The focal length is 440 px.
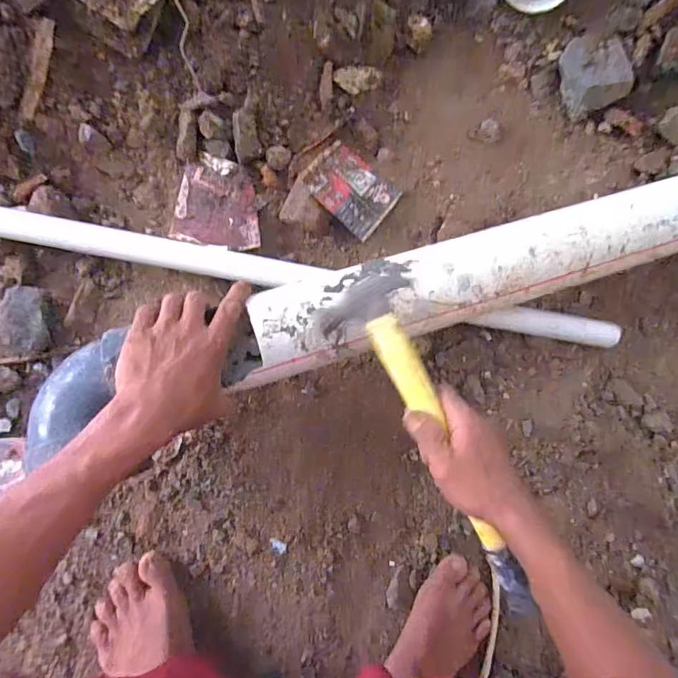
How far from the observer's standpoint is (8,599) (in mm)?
264

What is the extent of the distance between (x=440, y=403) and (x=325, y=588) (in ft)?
0.966

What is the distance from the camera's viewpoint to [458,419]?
0.364 metres

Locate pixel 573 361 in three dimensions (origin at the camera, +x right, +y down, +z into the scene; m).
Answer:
(0.306, 0.030, 0.551)

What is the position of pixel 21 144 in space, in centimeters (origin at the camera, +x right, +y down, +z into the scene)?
(-35.5, -21.7, 52.3)

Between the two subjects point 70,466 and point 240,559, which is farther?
point 240,559

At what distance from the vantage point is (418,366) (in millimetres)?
374

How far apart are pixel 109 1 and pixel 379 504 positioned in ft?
2.063

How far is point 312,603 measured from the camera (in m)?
0.501

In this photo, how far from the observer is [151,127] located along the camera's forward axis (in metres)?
0.532

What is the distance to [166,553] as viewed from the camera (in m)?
0.493

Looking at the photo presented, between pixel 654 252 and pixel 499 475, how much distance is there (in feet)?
1.124

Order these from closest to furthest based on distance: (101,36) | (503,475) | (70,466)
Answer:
(70,466) → (503,475) → (101,36)

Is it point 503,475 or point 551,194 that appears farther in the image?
point 551,194

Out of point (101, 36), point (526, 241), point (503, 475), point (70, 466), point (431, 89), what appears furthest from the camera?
point (431, 89)

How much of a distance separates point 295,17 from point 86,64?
24.0 cm

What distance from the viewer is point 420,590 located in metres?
0.508

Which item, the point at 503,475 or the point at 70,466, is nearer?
the point at 70,466

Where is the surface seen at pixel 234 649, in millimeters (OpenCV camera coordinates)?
(-116, 350, 478)

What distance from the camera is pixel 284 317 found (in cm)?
41.1

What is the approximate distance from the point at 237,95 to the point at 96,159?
17.9 cm

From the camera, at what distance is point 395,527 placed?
52.5 cm

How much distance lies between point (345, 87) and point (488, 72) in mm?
213
